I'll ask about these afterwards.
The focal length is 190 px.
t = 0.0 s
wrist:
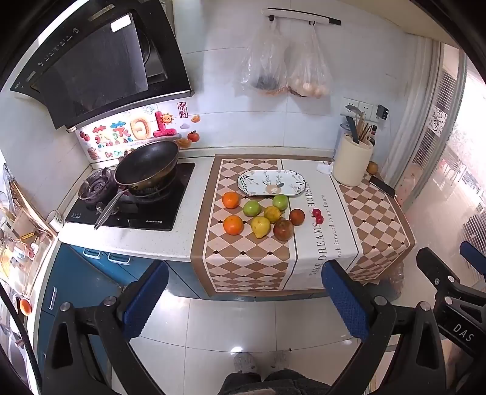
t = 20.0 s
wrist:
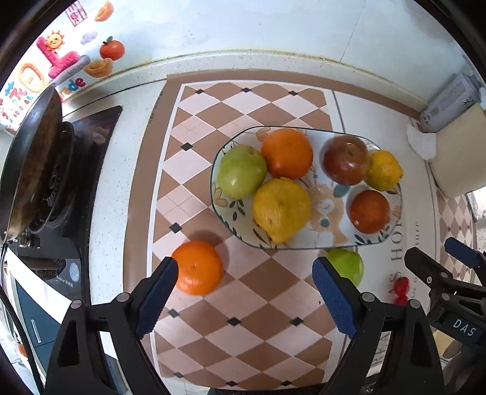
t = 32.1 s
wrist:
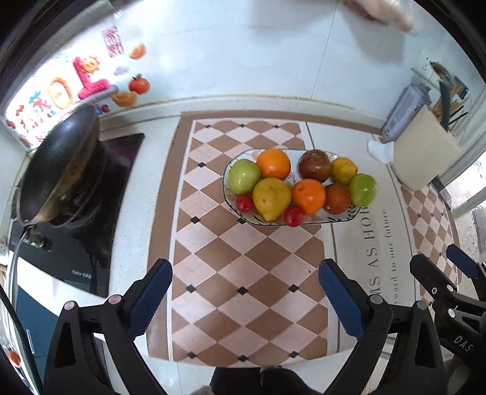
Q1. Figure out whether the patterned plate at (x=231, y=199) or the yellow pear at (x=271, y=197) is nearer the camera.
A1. yellow pear

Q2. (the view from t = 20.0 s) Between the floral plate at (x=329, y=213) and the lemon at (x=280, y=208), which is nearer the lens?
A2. lemon

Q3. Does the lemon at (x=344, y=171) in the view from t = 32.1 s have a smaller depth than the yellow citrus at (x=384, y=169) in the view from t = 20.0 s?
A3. no

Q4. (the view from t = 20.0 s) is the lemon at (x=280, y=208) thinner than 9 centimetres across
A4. yes

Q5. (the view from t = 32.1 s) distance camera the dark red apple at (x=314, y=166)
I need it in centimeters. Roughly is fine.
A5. 31

